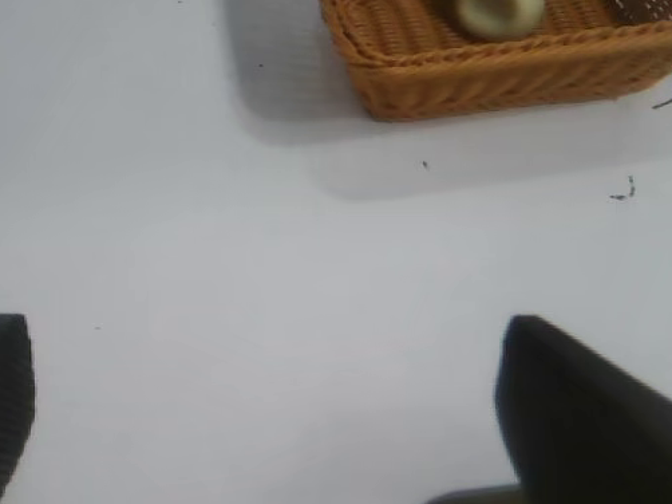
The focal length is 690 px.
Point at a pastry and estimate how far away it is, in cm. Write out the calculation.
Pixel: (498, 2)
Opposite edges: (454, 1), (544, 1)
Size in the image = 544 - 454 = 90 px
True size ~ 6.0 cm
Distance from the camera = focal length * true size / size in the image = 690 * 6.0 / 90 = 46.0 cm
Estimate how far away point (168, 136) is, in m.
0.458
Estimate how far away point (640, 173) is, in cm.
43.3
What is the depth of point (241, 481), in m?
0.327
